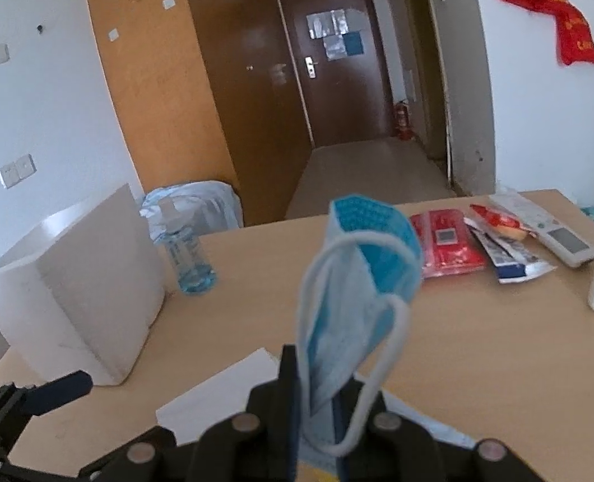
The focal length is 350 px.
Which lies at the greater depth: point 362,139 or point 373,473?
Point 362,139.

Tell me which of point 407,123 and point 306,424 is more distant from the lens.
Point 407,123.

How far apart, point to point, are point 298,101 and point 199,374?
Roughly 363 cm.

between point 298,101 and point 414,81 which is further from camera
Point 298,101.

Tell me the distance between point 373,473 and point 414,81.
Roughly 336 cm.

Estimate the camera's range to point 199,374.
Roughly 30 cm.

